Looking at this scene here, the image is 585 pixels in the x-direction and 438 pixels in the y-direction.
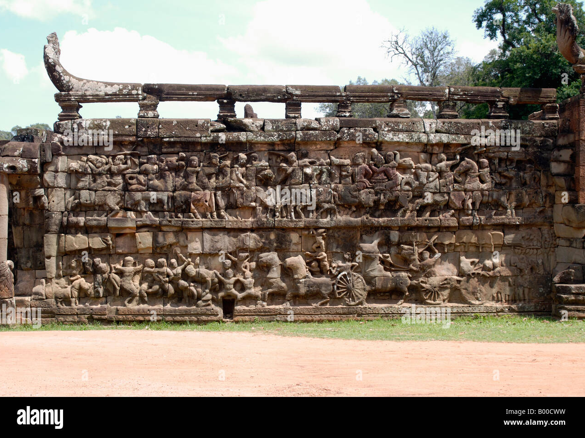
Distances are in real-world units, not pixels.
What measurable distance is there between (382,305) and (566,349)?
147 inches

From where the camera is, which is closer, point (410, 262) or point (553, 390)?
point (553, 390)

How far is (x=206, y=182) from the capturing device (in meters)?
11.3

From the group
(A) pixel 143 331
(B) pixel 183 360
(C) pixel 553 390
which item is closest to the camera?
(C) pixel 553 390

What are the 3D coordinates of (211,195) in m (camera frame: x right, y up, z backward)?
(-1.66, 0.49, -11.27)

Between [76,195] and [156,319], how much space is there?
300 cm

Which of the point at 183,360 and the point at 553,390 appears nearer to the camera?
the point at 553,390

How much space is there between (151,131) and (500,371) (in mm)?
7826

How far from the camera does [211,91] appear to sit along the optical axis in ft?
37.7

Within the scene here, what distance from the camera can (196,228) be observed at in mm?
11230

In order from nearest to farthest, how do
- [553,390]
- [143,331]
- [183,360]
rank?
[553,390] → [183,360] → [143,331]

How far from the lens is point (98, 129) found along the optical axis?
1123 centimetres

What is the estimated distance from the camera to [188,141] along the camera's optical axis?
11.3 metres

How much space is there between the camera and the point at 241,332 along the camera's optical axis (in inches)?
410

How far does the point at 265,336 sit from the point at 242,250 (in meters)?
2.11

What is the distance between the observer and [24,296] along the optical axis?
37.5ft

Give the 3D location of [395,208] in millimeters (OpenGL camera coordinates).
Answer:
(2174, 227, -11646)

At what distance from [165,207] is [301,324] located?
3.67 m

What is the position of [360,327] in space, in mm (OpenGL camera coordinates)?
(1328, -2119, -10730)

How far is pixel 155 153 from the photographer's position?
1136 centimetres

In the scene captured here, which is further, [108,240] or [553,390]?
[108,240]

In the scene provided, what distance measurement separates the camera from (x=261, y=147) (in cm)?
1140

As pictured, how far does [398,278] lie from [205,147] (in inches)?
191
